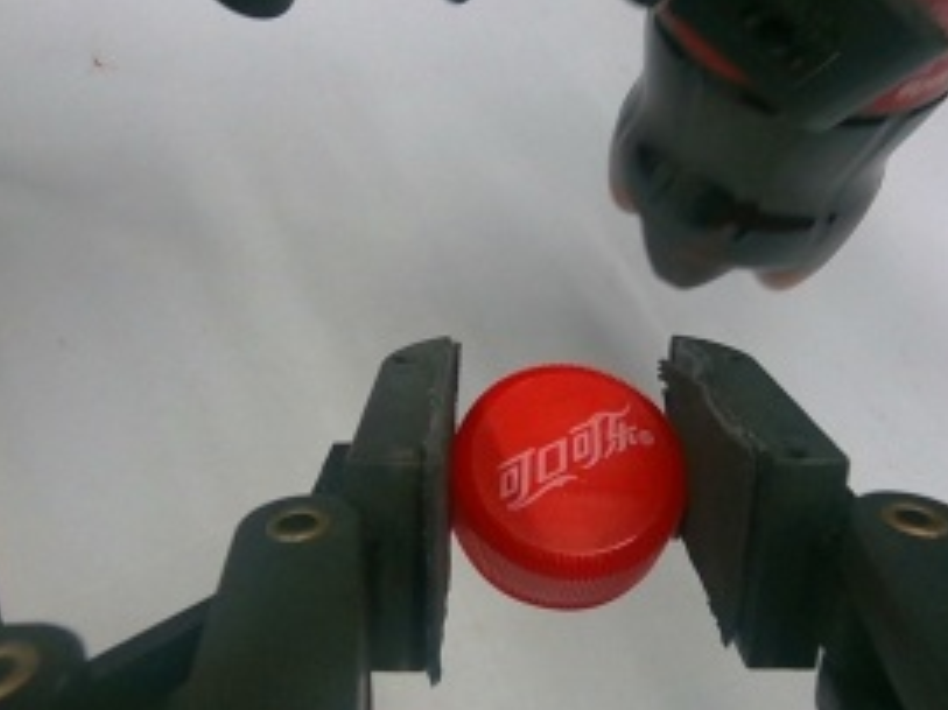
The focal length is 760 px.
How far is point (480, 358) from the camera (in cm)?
25.7
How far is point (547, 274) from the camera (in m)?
0.272
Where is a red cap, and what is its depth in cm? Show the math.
Position in the image: (561, 484)
Edge pixels: (568, 365), (568, 606)
Size in pixels = 606 - 365 = 241 px
Physical size: about 3.1 cm
Depth = focal length * physical size / size in pixels = 760 * 3.1 / 241 = 9.8 cm
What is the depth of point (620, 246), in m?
0.278
